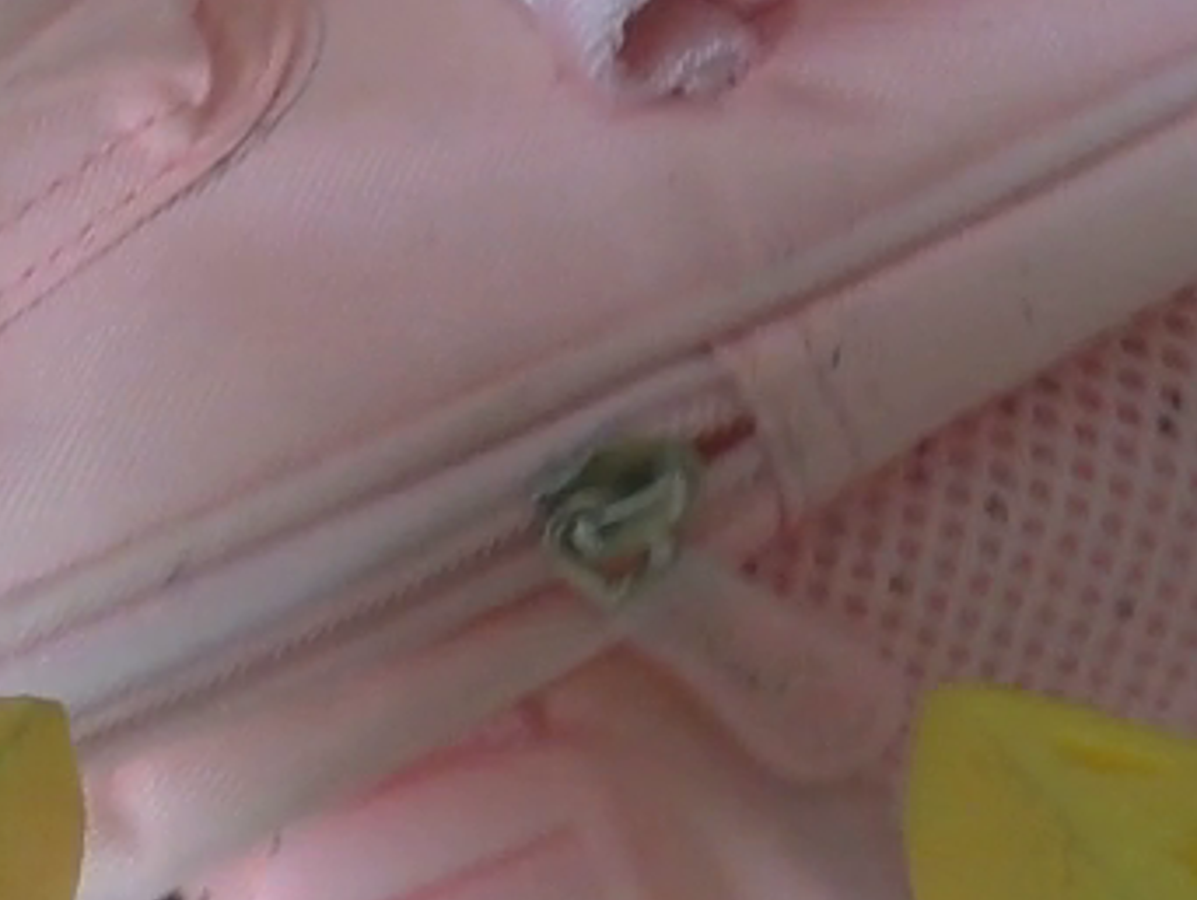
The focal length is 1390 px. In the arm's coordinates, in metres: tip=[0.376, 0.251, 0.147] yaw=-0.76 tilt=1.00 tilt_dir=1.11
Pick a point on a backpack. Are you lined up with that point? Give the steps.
Backpack: pixel (558, 152)
Going straight down, the gripper lands at: (677, 812)
Error right in the picture: about 0.003 m
Error up in the picture: about 0.052 m
Picture right, in the arm's axes = (cos(yaw), sin(yaw)) = (cos(-0.76), sin(-0.76)) = (0.725, -0.689)
Picture up, in the arm's axes = (-sin(yaw), cos(yaw)) = (0.689, 0.725)
Move = error right * picture right + error up * picture up = 0.003 * (0.725, -0.689) + 0.052 * (0.689, 0.725) = (0.038, 0.036) m
Target = tip + move = (0.376, 0.251) + (0.038, 0.036) = (0.414, 0.287) m
Distance to move = sqrt(0.038^2 + 0.036^2) = 0.052 m
Lined up (within 0.02 m)? 0.052 >= 0.02, so no
